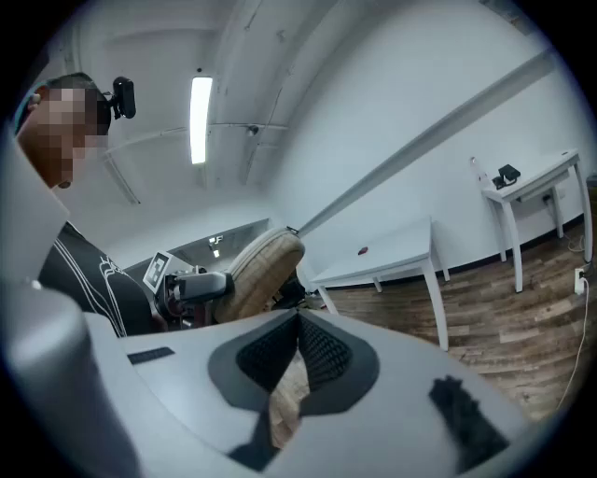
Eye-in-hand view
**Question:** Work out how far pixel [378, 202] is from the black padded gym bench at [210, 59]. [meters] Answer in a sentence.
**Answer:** This photo doesn't show any black padded gym bench.

**Question:** Point to a long white bench, then give the depth in meters.
**Answer:** [397, 254], 0.74 m

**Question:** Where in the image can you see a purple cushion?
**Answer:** This image doesn't seem to have a purple cushion in it.

